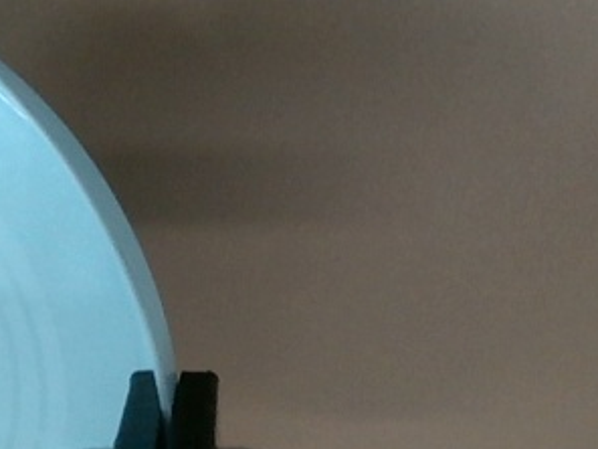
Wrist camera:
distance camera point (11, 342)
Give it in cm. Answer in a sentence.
The camera is separated from point (11, 342) by 17.7 centimeters.
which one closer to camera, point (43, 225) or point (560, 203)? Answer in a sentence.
Measured from the camera, the closer of point (43, 225) and point (560, 203) is point (43, 225).
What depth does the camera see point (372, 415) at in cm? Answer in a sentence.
The distance between the lens and point (372, 415) is 33.5 centimeters.
